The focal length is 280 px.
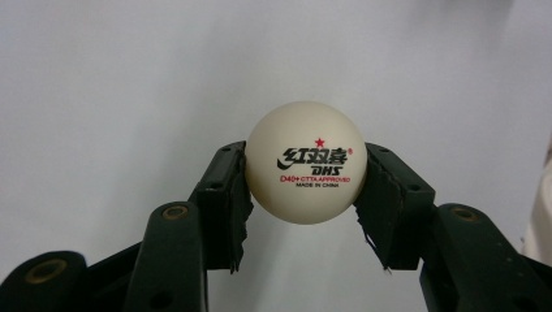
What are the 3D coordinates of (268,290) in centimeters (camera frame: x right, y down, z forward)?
(-0.5, 8.8, 18.4)

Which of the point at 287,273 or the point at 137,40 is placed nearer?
the point at 287,273

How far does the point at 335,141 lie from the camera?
0.07m

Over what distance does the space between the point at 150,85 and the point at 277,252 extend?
0.485 feet

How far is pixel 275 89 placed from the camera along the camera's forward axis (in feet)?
0.66

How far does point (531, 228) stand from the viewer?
0.22 meters

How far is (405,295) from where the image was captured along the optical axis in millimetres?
183

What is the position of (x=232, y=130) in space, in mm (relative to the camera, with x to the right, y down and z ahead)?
(-30, -18, 197)

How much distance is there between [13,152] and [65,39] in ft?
0.29

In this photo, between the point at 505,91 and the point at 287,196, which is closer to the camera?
the point at 287,196

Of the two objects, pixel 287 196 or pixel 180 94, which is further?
pixel 180 94

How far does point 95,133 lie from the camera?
0.20m

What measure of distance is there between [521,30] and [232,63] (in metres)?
0.21

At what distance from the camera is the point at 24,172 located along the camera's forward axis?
0.20 metres

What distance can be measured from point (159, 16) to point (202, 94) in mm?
69

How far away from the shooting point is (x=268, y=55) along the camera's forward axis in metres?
0.20

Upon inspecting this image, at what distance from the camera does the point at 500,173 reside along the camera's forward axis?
0.19 meters
